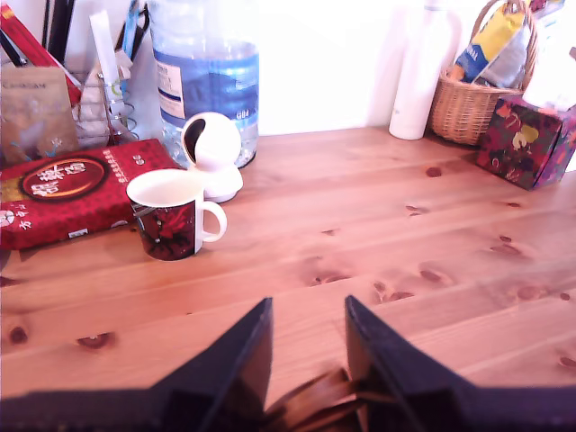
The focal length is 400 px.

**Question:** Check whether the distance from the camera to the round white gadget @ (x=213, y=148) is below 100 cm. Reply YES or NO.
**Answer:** YES

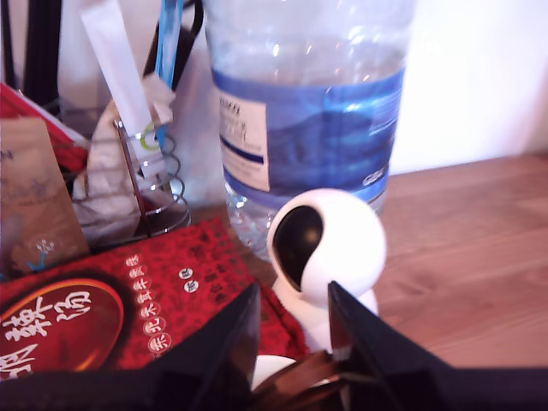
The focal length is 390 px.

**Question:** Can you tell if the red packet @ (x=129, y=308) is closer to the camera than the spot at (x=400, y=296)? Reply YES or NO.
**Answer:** YES

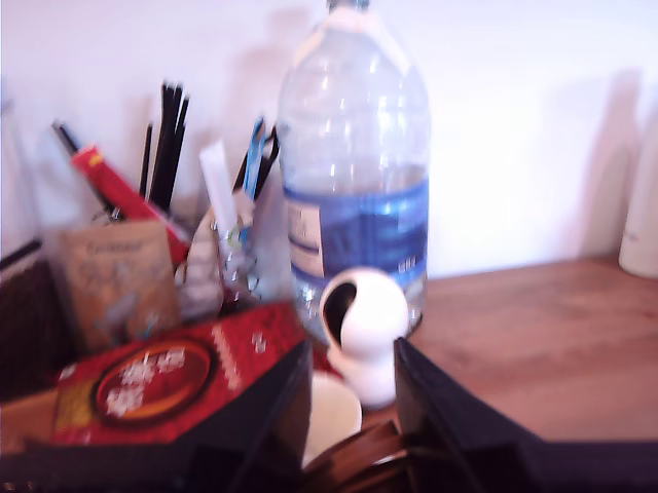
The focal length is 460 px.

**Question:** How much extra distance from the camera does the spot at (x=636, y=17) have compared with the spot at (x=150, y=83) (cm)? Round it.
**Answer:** Roughly 8 cm

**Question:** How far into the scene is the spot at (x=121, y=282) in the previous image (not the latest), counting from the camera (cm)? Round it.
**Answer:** Roughly 28 cm

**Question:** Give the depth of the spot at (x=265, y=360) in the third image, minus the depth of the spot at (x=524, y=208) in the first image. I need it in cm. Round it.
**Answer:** -19 cm

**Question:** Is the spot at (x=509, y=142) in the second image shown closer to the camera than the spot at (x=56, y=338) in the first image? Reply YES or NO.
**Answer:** NO

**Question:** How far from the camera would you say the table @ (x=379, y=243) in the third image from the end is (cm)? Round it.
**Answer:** Roughly 51 cm

